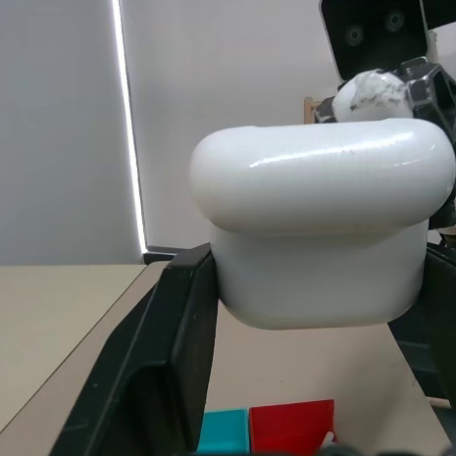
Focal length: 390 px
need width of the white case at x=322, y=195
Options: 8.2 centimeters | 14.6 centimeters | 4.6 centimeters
4.6 centimeters

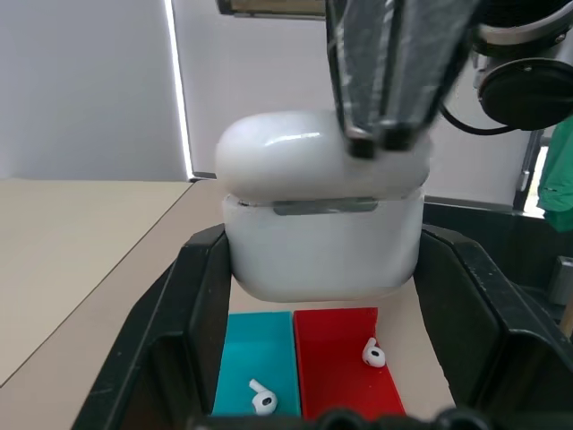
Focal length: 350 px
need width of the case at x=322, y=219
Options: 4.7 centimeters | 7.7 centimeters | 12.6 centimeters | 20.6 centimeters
4.7 centimeters

